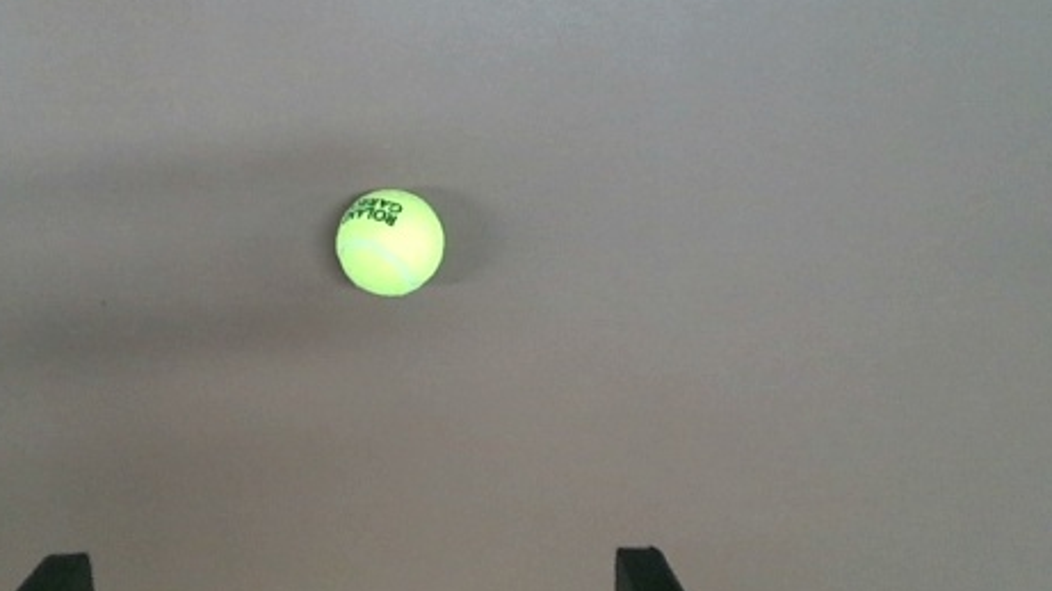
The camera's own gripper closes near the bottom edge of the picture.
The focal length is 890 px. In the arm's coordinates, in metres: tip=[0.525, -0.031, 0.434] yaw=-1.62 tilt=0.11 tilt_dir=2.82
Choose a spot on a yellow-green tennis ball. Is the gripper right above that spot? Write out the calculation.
Yellow-green tennis ball: pixel (391, 233)
Going straight down, the gripper lands at: (409, 195)
Error right in the image ≈ -0.011 m
Error up in the image ≈ -0.020 m
Image right, in the arm's axes = (cos(yaw), sin(yaw)) = (cos(-1.62), sin(-1.62)) = (-0.049, -0.999)
Image up, in the arm's axes = (-sin(yaw), cos(yaw)) = (0.999, -0.049)
Move = error right × image right + error up × image up = -0.011 × (-0.049, -0.999) + (-0.020) × (0.999, -0.049) = (-0.019, 0.012) m
New position = tip + move = (0.525, -0.031) + (-0.019, 0.012) = (0.506, -0.019) m
Distance to move = √((-0.019)² + 0.012²) = 0.022 m
Lined up (within 0.02 m)? 0.022 ≥ 0.02, so no
